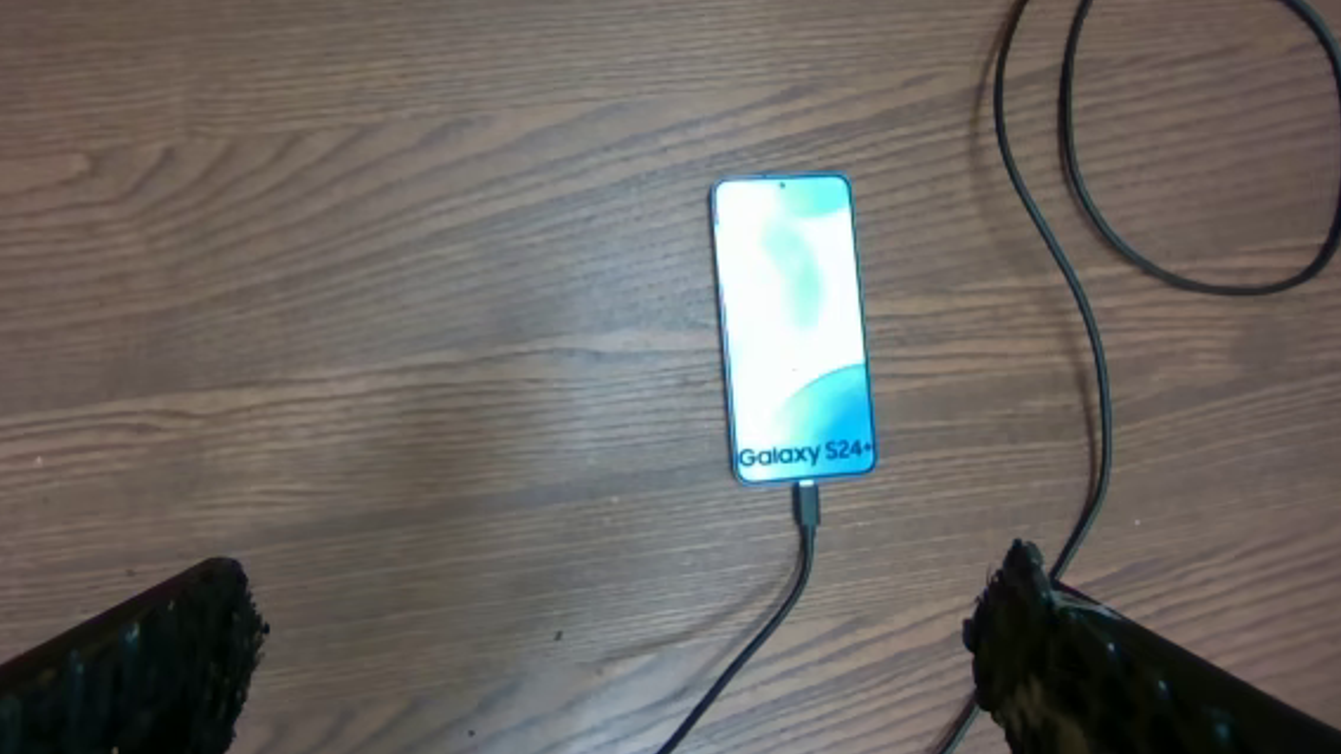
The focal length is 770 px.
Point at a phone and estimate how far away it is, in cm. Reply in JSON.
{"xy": [784, 216], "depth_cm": 40.1}
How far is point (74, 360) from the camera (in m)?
0.365
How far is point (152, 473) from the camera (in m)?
0.364
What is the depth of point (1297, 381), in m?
0.437
